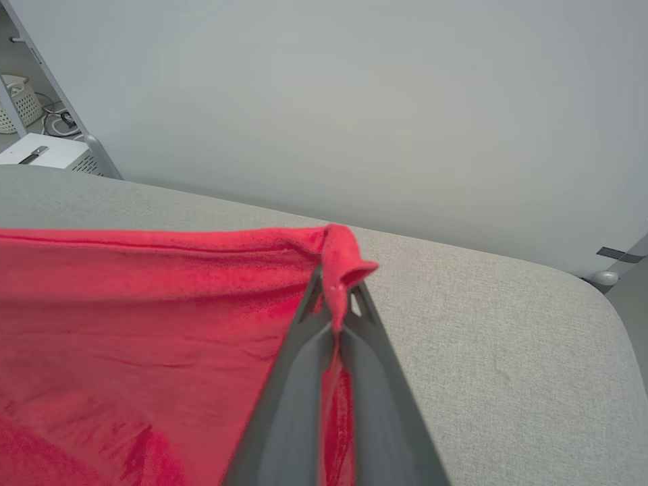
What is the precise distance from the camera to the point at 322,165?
2.020 feet

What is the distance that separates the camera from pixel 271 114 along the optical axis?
57.2 cm

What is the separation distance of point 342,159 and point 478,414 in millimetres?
434

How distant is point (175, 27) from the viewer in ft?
1.668

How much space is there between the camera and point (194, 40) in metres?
0.514

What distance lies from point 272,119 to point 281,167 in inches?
4.21

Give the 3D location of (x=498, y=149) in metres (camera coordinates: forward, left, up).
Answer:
(0.473, -0.252, 0.135)

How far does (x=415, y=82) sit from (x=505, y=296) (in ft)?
0.993

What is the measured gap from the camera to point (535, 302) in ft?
1.302

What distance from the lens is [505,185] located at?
0.515 meters

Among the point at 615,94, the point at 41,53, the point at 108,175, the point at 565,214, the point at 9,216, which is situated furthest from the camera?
the point at 108,175

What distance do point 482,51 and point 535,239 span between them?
0.338 metres

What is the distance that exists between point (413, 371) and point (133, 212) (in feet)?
1.385

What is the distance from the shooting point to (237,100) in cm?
57.3

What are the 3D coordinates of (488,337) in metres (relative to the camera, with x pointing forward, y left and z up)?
(0.360, -0.180, -0.104)

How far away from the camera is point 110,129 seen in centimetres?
76.9

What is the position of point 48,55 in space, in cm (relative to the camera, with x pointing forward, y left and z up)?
(65.5, 56.9, 39.0)

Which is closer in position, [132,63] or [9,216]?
[9,216]

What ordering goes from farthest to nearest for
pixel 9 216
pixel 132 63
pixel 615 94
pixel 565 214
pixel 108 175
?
pixel 108 175
pixel 132 63
pixel 565 214
pixel 9 216
pixel 615 94

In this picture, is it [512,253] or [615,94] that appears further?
[512,253]

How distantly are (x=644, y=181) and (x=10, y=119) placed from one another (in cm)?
171.1

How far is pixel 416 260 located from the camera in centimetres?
43.0

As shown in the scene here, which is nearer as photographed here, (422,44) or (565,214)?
(422,44)
